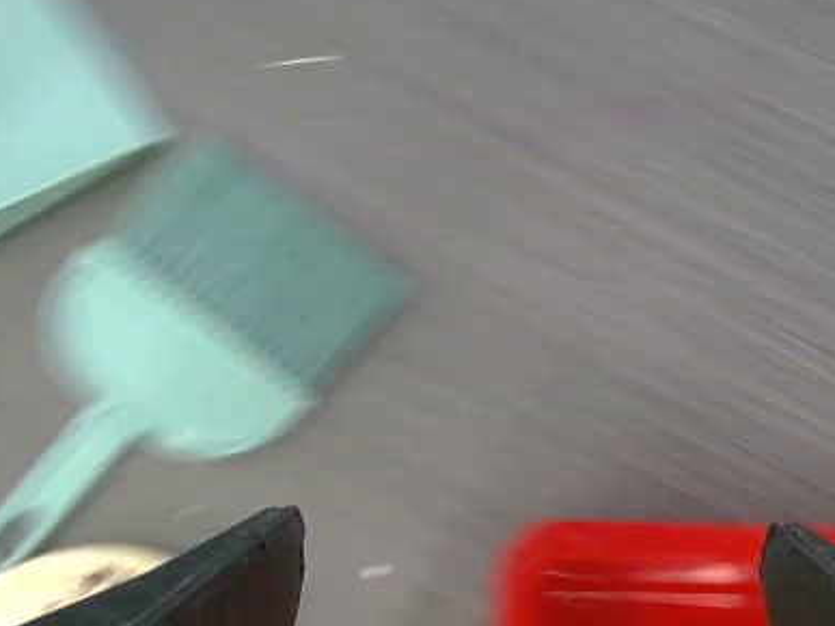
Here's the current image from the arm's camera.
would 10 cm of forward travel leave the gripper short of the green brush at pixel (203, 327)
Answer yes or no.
yes
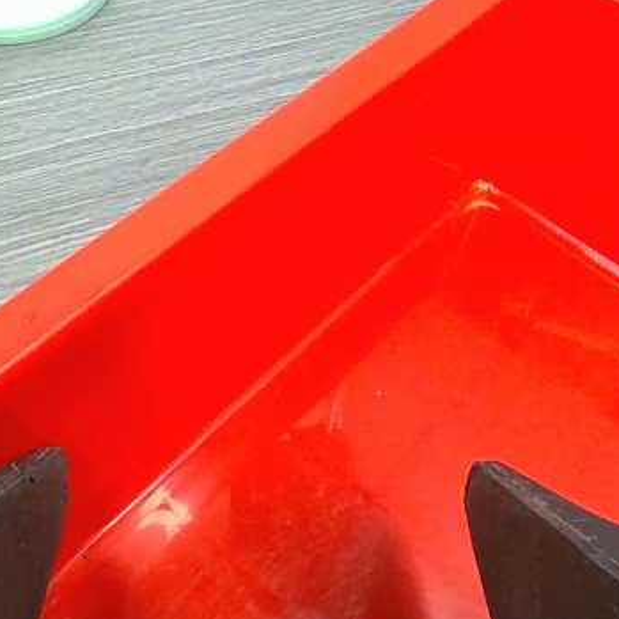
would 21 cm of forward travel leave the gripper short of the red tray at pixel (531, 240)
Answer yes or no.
no
